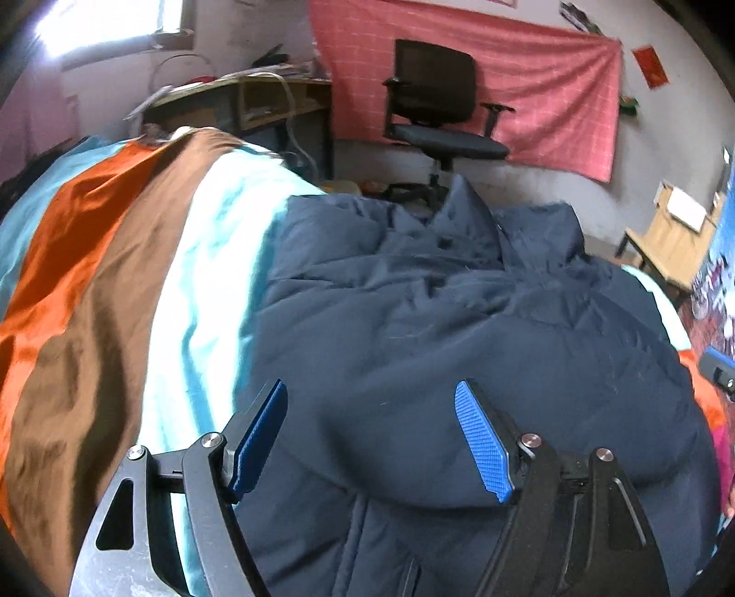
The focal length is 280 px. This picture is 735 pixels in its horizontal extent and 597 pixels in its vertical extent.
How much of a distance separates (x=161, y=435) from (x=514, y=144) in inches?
72.82

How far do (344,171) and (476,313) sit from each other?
1673 mm

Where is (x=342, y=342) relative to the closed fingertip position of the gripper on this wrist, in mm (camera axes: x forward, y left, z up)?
(28, 17, 17)

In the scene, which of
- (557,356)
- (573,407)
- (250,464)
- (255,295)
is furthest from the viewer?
(255,295)

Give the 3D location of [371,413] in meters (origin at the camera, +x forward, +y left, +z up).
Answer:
(0.140, 0.000, -0.054)

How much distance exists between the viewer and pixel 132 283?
0.227 metres

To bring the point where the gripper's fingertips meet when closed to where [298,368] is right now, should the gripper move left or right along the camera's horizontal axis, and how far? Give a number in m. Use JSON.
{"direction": "left", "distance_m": 0.042}

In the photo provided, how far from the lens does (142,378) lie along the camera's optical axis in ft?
0.620

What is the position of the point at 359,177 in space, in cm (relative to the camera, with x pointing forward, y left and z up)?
(160.7, 7.5, 81.6)

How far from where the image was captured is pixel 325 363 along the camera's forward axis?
0.154 metres

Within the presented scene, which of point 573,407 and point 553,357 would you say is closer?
point 573,407

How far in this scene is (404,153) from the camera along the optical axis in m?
1.455

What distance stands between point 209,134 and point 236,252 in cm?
33.1

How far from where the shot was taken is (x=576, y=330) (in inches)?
6.04

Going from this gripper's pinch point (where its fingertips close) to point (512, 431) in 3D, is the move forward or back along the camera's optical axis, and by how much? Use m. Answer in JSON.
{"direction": "back", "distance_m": 0.056}

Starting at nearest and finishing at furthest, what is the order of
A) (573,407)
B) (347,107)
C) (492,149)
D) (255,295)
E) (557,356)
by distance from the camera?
1. (573,407)
2. (557,356)
3. (255,295)
4. (492,149)
5. (347,107)

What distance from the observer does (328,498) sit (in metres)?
0.133

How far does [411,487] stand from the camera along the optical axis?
0.408ft

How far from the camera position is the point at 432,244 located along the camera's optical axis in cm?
27.8

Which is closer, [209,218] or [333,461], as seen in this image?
[333,461]

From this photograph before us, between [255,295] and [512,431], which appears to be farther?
[255,295]

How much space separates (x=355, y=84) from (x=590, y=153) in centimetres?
150.5

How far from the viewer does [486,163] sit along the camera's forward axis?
4.714 feet

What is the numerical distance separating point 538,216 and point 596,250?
1694 millimetres

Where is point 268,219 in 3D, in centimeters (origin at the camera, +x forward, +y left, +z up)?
(26.6, 10.7, 9.3)

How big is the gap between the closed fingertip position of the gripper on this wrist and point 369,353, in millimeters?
26

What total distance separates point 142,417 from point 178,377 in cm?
6.1
